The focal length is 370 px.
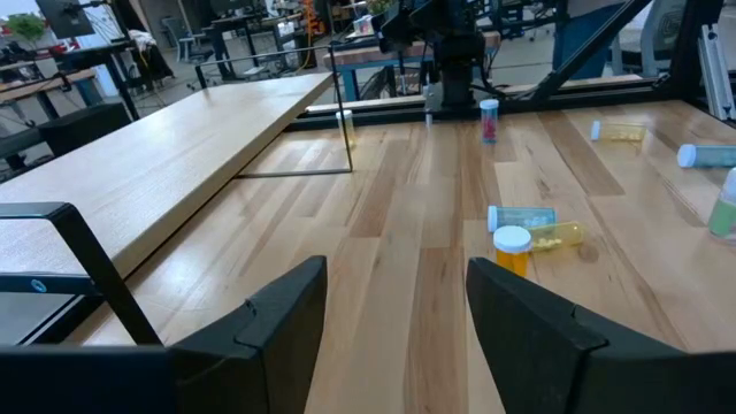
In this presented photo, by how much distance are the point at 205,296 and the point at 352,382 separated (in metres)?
0.184

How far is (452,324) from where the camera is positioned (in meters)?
0.288

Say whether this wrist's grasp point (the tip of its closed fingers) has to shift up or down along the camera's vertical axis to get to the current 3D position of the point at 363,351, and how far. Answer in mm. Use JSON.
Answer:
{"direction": "down", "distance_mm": 87}

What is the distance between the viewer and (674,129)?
1.704 feet

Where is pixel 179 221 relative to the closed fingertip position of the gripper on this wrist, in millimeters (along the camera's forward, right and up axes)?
(104, -120, 13)

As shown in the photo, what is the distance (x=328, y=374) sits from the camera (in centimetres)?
26.5

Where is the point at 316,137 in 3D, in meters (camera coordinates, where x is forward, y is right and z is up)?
(0.721, -0.104, 0.140)

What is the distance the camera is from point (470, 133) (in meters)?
0.613

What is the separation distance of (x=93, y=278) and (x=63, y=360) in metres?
0.156

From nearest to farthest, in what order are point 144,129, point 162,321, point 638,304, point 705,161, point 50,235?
point 50,235, point 638,304, point 162,321, point 144,129, point 705,161

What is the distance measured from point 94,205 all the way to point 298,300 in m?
0.218

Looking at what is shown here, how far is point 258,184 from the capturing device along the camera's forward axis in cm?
57.3

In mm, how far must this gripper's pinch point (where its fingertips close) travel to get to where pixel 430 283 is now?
230

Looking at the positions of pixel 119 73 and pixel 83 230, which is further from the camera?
pixel 119 73

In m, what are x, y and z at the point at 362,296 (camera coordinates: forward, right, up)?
(0.328, -0.007, -0.076)

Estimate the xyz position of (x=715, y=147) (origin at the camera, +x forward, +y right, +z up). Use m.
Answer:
(0.415, 0.389, 0.070)

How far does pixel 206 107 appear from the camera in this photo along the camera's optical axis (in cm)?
42.5

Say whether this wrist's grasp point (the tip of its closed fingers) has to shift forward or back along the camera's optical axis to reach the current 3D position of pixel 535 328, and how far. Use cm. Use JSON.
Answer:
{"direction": "back", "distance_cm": 3.7}

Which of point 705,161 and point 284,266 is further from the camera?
point 705,161

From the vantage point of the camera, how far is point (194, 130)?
0.342 meters

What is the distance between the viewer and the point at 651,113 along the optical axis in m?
0.579

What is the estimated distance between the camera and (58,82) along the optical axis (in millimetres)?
2900

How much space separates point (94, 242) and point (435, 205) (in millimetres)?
345

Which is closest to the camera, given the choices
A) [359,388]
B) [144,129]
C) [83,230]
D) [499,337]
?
[499,337]

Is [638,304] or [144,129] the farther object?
[144,129]

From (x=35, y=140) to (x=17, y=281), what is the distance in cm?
351.7

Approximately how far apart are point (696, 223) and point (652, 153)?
6.31 inches
